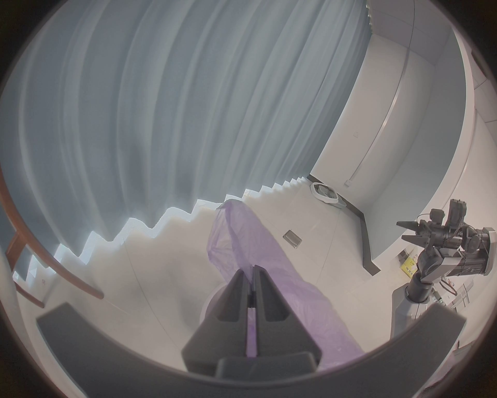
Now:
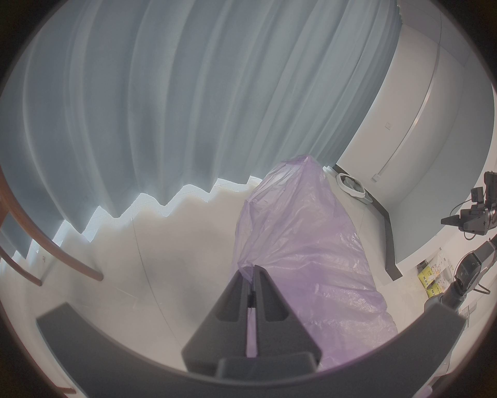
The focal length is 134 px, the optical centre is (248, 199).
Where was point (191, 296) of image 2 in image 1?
[183, 305]
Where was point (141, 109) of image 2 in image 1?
[128, 147]
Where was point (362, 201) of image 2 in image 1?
[336, 206]
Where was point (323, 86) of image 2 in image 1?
[289, 109]
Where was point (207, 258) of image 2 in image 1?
[193, 271]
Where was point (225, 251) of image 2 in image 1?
[209, 264]
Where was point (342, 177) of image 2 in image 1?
[316, 186]
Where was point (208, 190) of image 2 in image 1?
[189, 211]
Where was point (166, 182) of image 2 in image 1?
[152, 208]
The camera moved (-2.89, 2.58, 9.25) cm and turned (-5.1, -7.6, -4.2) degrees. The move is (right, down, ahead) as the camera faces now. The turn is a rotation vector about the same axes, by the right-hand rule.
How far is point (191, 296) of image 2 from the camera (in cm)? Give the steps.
Match in image 1: (183, 305)
Lens distortion: too large to triangulate
Depth: about 34.0 cm
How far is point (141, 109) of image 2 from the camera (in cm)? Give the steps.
Match in image 1: (128, 147)
Lens distortion: too large to triangulate
Depth: about 27.6 cm
